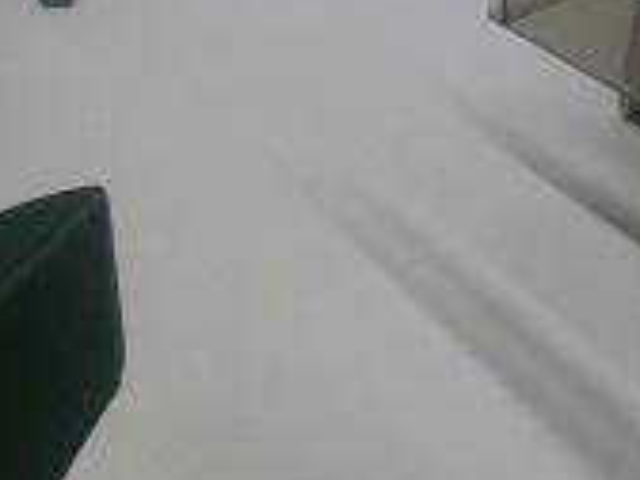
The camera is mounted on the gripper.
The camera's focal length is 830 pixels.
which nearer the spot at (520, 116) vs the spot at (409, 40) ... spot at (520, 116)
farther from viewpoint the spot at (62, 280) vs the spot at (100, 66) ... spot at (100, 66)
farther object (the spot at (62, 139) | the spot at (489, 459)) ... spot at (62, 139)
